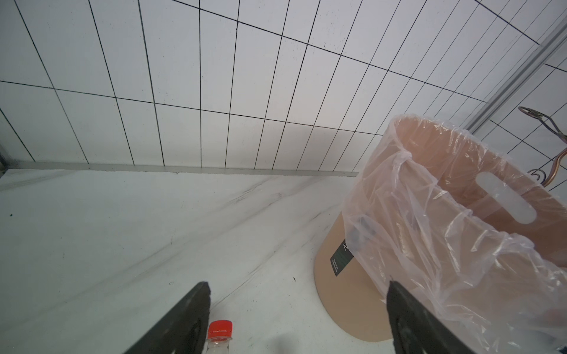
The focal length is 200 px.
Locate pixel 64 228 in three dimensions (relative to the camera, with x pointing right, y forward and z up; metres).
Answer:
(-0.348, 0.305, -0.074)

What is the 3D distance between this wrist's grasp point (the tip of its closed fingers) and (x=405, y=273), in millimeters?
142

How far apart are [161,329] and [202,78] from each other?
0.39 m

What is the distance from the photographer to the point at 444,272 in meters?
0.16

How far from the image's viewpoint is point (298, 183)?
0.54 m

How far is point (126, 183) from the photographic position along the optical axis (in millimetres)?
386

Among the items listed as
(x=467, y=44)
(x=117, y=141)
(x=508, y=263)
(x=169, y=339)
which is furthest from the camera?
(x=467, y=44)

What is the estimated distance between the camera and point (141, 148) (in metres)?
0.42

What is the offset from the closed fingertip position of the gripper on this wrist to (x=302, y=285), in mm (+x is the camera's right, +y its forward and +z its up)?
(23, 266, -134)

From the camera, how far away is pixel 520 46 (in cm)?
51.4

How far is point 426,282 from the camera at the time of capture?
0.542 feet

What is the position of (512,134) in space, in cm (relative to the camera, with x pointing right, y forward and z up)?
(66.9, 59.6, 11.9)

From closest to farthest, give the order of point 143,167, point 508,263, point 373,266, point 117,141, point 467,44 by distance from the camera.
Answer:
point 508,263 < point 373,266 < point 117,141 < point 143,167 < point 467,44

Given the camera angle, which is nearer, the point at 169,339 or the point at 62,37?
the point at 169,339

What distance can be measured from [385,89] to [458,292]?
0.46 m

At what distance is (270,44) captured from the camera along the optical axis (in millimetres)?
361

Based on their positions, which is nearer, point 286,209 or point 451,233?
point 451,233

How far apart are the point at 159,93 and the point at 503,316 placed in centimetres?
51.6

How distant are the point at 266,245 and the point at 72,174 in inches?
14.98

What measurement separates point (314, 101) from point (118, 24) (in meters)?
0.36

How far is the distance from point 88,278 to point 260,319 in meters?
0.25

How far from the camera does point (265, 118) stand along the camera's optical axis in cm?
46.1

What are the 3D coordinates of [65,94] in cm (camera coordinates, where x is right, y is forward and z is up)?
(-37.1, 32.7, 12.8)

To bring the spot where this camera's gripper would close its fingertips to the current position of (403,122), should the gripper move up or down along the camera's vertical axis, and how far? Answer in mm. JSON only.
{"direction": "up", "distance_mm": 119}

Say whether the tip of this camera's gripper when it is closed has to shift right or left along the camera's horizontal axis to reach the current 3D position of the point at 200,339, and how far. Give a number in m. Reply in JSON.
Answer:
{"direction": "left", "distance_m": 0.039}

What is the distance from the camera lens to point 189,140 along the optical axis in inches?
17.43

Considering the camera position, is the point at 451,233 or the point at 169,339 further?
the point at 451,233
